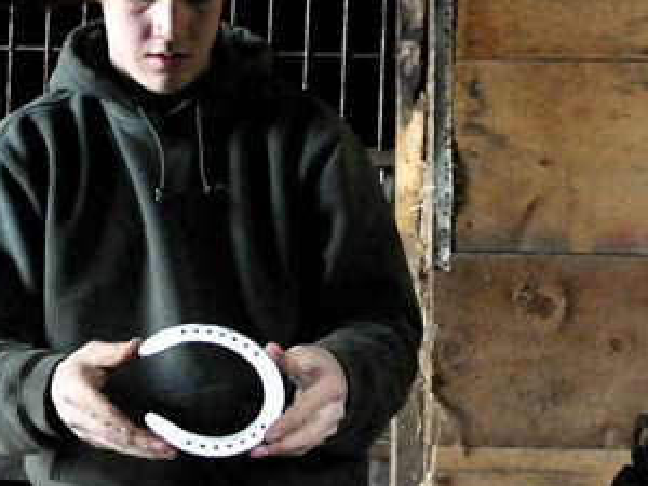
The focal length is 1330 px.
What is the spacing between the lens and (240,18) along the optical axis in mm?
3061

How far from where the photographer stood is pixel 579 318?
2.14m

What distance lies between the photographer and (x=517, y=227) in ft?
7.01

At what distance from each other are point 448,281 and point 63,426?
1.06 m

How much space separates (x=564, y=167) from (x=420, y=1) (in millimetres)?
350

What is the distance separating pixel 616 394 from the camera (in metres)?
2.15

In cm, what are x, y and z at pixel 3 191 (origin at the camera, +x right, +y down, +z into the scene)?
(-32, -5, 132)

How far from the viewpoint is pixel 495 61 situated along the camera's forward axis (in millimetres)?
2134

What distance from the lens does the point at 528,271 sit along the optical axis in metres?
2.14

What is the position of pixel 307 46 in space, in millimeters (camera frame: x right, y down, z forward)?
(-30, -361, 2435)

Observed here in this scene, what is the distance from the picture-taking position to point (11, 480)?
2.81 m

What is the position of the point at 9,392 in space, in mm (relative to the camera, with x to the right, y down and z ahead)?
(-273, 130, 1150)

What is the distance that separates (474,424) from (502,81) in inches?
21.3

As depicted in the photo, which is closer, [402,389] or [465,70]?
[402,389]

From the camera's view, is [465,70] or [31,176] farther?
[465,70]

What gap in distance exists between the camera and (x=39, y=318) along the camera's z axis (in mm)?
1339

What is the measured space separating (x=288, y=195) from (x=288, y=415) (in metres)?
0.32

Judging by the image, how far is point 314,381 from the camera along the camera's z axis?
1.13 metres

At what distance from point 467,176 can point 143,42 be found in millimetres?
899

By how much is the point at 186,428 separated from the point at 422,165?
1.03 metres
